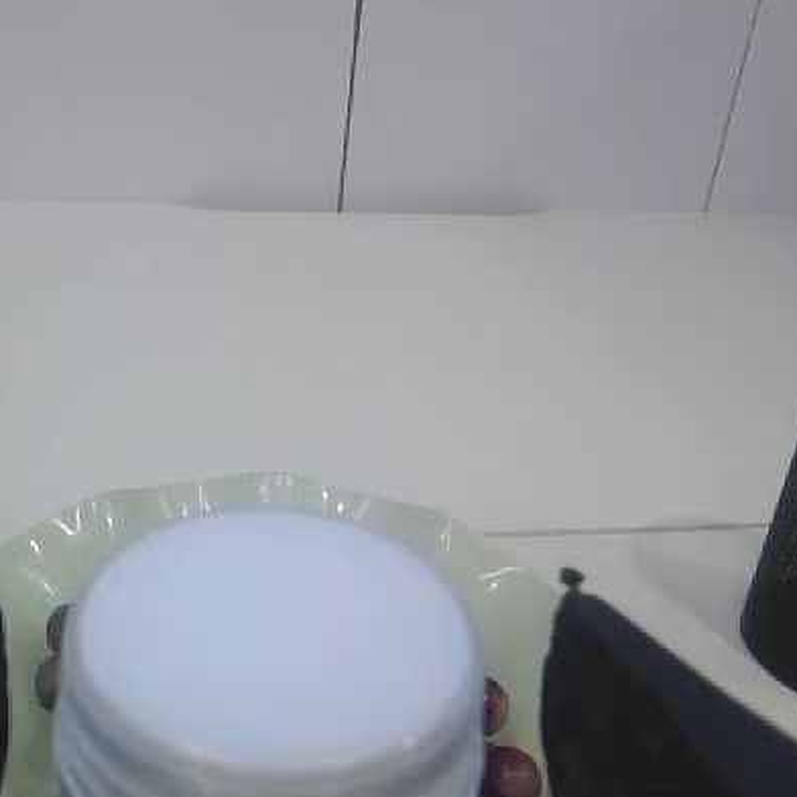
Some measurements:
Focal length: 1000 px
How far are the tips of the gripper jaws from the bottle near (267,730)?
(A) 0.077 metres
(B) 0.151 metres
(C) 0.039 metres
(D) 0.020 metres
Answer: (C) 0.039 metres
